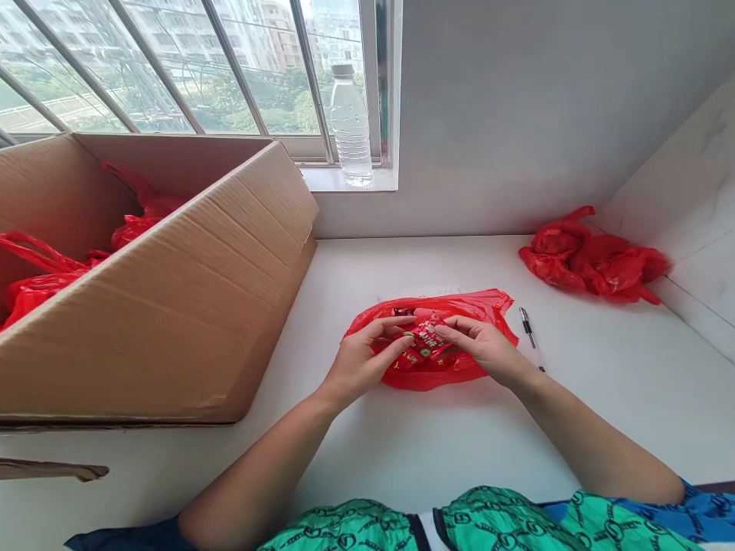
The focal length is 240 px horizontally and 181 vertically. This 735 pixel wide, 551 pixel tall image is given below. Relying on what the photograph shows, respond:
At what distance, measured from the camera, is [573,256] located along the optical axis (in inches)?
19.43

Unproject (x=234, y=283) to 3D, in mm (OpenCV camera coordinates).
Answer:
(-133, 11, 268)

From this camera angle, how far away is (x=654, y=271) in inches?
16.44

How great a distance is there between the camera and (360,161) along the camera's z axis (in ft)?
1.563

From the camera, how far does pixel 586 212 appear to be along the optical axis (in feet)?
1.702

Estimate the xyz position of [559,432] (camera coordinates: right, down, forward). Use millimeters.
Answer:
(207, 226, 234)

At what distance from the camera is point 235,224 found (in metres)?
0.280

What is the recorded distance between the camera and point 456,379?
1.000 ft

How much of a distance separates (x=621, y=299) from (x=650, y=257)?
13.3 cm

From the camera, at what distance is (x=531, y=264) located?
0.478 meters

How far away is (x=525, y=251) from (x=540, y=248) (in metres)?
0.033

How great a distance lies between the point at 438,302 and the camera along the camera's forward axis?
37.3 centimetres

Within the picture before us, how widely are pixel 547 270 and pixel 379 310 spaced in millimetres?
358

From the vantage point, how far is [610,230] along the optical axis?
510mm

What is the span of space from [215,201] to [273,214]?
8.4 centimetres

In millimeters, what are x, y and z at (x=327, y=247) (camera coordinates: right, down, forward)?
(-96, -89, 612)
